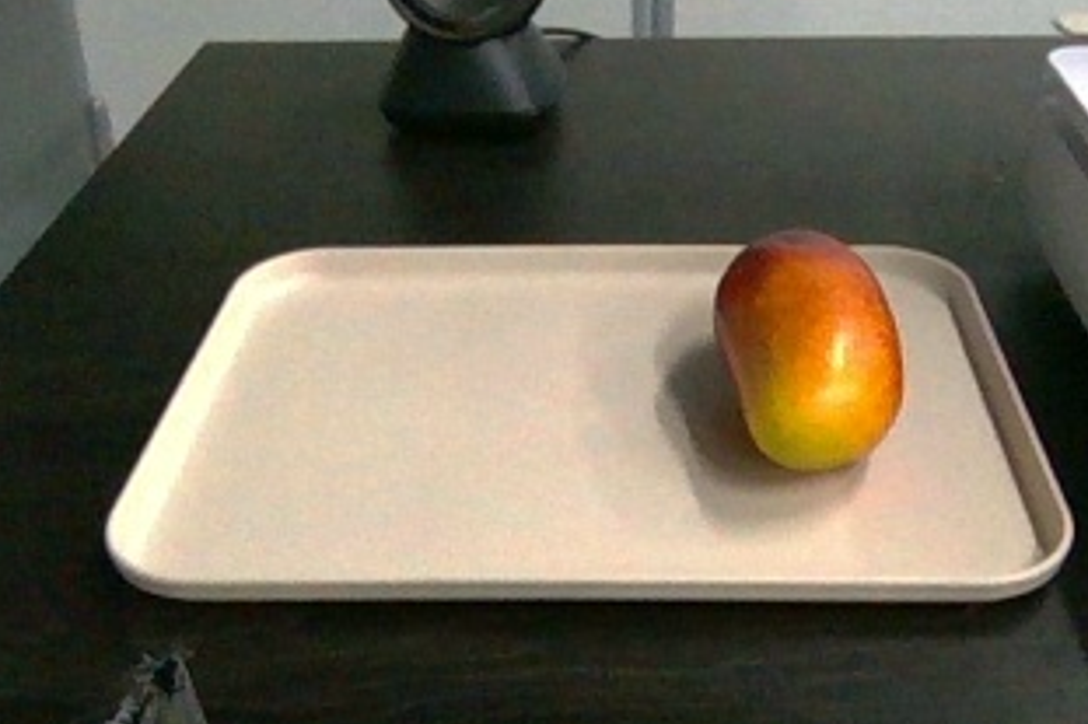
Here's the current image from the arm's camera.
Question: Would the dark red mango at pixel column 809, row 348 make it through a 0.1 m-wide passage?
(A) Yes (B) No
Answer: (A)

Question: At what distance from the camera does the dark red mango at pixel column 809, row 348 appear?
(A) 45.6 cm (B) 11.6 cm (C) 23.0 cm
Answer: (A)

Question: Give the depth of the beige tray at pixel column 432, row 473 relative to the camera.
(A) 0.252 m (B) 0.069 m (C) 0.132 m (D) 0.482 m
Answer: (D)

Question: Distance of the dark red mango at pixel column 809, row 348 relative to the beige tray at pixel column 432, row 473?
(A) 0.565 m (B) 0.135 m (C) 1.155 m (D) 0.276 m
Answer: (B)

